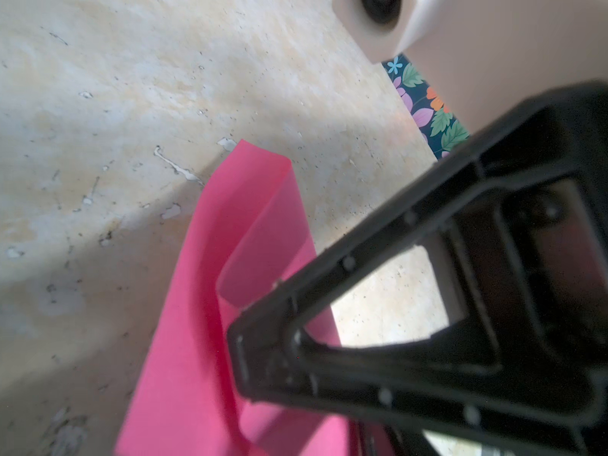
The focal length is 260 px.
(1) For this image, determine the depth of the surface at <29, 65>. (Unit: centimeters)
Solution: 11.6 centimeters
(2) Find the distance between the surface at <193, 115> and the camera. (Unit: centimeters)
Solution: 16.5 centimeters
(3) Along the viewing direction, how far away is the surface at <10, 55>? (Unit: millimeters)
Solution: 113 millimeters
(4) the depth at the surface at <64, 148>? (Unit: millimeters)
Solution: 112 millimeters
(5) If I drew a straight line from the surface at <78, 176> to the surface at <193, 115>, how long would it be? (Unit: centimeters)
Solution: 7.6 centimeters
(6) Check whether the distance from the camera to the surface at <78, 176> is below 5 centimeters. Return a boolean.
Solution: false
